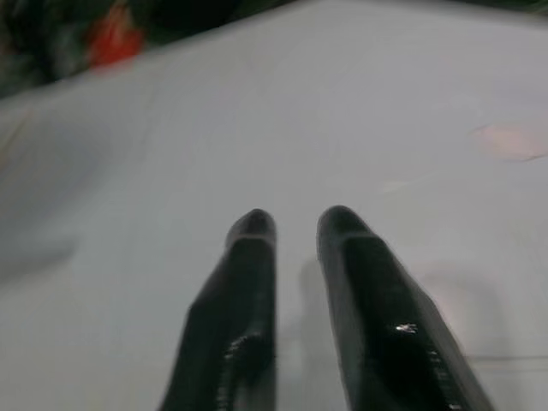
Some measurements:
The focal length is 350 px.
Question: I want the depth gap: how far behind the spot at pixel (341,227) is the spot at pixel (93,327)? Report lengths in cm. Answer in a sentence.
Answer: The spot at pixel (93,327) is 5.5 centimeters farther back.

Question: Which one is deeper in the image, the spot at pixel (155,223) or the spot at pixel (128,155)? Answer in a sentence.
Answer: The spot at pixel (128,155) is the farther one.

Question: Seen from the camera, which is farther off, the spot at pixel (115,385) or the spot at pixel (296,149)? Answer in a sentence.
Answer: That's the spot at pixel (296,149).

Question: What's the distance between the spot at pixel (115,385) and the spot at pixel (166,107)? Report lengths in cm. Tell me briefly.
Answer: 21.5 centimeters or so.

